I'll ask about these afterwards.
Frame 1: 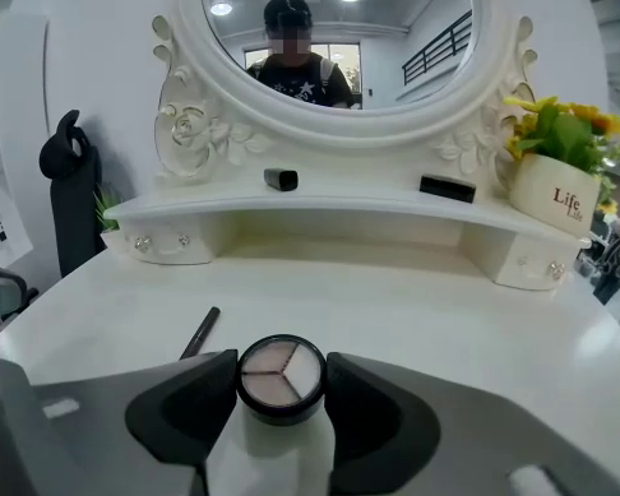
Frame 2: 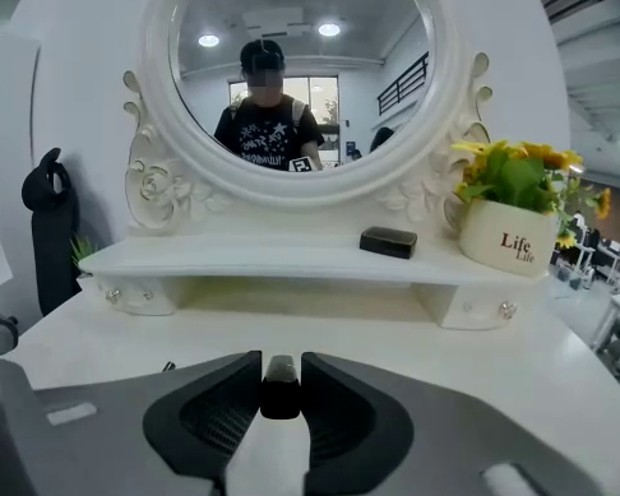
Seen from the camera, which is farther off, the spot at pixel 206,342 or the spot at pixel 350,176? spot at pixel 350,176
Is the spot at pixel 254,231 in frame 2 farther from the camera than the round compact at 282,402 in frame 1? Yes.
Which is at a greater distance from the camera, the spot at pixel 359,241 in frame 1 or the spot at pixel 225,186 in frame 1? spot at pixel 359,241 in frame 1
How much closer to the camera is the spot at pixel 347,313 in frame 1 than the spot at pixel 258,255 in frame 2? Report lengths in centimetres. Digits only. 5.2
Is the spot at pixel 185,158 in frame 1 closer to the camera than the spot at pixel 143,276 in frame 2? No.
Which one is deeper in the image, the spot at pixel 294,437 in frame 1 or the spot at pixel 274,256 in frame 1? spot at pixel 274,256 in frame 1
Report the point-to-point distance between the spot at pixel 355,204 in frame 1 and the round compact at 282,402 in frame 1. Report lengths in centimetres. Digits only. 16.4
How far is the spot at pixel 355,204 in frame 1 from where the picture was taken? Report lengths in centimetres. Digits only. 17.9
